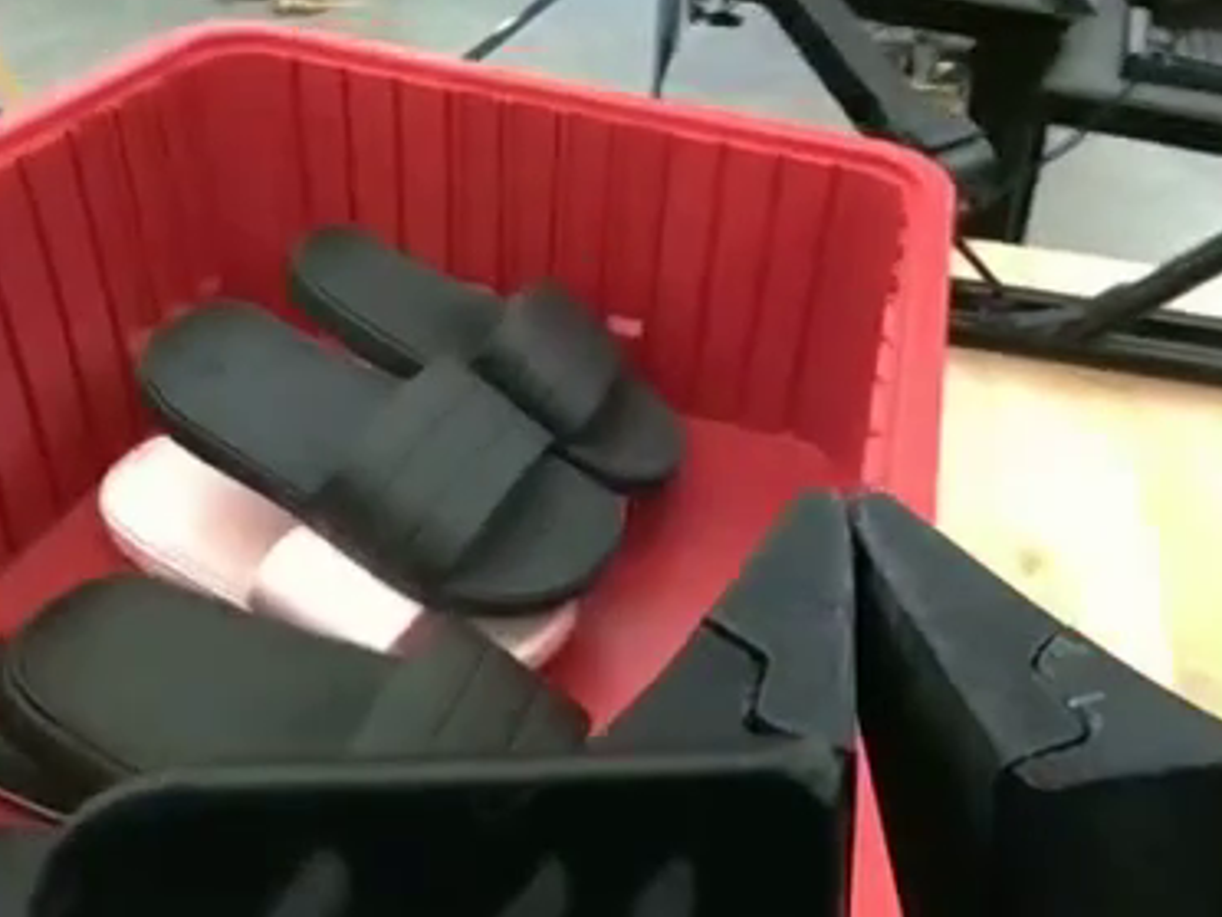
Which has the lower depth value, the black flip-flop at (142, 678) or the black slide at (405, 461)?
the black flip-flop
Width across the black slide at (405, 461), please.
93 millimetres
